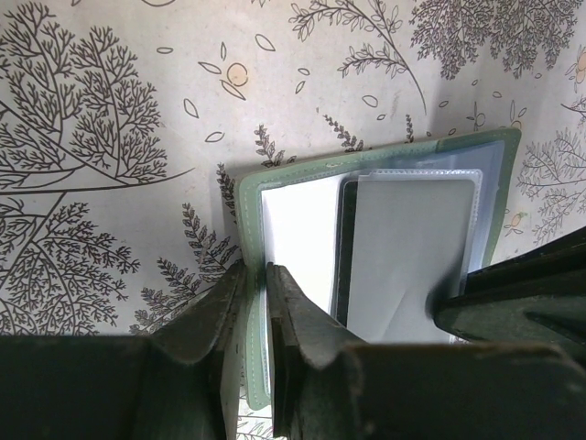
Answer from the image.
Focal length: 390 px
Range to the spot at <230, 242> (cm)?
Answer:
14.6
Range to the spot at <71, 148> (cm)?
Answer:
10.8
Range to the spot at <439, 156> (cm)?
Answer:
18.7
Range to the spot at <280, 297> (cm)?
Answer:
10.6
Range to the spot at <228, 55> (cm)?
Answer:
12.5
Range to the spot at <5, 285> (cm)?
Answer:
10.9
